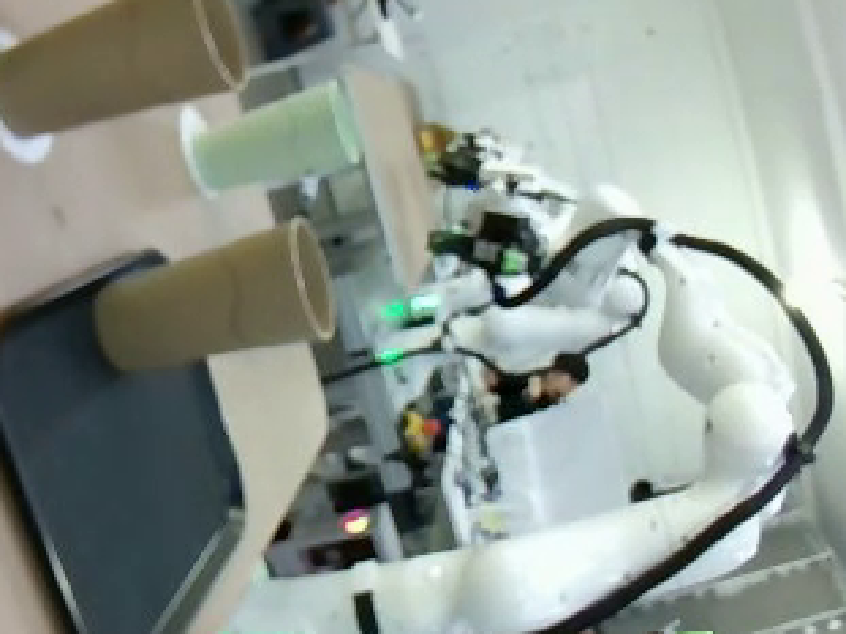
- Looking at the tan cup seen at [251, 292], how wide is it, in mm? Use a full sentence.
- A grasp on the tan cup seen at [251, 292] requires a jaw opening of about 67 millimeters.
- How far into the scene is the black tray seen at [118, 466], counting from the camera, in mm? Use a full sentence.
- The depth of the black tray seen at [118, 466] is 687 millimeters.
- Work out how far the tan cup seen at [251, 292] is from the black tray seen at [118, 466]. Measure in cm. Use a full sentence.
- A straight line from the tan cup seen at [251, 292] to the black tray seen at [118, 466] would be 15.6 centimeters long.
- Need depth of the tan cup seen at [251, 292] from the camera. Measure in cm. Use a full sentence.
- Measured from the camera, the tan cup seen at [251, 292] is 66.3 centimeters away.
